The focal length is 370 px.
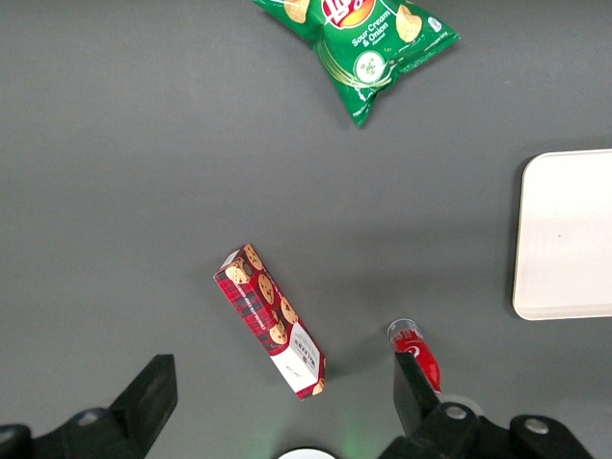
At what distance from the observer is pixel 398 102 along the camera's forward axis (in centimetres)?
53.2

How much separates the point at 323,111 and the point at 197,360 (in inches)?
17.99

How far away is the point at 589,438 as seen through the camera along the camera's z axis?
2.147 ft

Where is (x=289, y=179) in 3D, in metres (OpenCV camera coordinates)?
(-0.024, -0.074, 0.561)

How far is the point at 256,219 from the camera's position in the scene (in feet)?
1.89

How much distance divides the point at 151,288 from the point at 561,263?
0.65 metres

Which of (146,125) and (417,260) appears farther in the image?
(417,260)

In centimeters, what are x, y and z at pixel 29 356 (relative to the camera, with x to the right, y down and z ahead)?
(-47.6, 21.9, 64.2)

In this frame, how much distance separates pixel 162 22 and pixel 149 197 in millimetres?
244

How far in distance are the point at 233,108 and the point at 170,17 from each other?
14.4cm

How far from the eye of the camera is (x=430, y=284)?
0.59 metres

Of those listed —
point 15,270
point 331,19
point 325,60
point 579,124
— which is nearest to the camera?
point 331,19

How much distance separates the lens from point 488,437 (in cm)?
9.8

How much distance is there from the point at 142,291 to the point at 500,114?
613 millimetres

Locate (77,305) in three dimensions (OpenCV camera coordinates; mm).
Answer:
(-378, 126, 617)

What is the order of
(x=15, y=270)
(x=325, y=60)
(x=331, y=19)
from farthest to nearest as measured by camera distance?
(x=15, y=270)
(x=325, y=60)
(x=331, y=19)

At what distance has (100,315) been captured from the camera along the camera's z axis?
0.62 metres

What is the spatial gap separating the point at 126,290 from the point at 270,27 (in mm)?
458

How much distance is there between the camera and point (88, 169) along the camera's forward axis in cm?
56.4

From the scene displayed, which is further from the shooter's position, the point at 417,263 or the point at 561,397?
the point at 561,397

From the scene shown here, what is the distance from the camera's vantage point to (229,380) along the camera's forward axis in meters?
0.65

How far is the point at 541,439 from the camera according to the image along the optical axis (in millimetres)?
88

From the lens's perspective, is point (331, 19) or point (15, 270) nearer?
point (331, 19)
